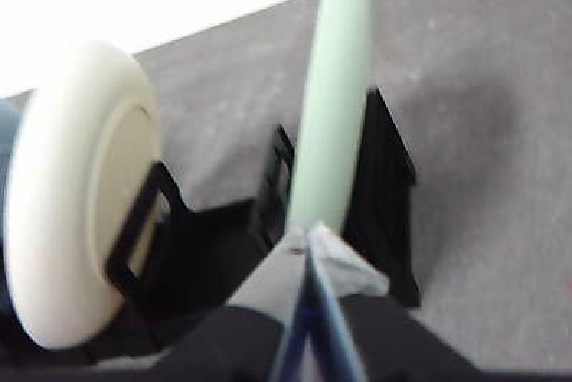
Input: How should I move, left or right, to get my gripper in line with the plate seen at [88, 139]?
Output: left
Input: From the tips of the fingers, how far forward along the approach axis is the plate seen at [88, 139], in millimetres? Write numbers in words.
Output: two hundred twenty-four millimetres
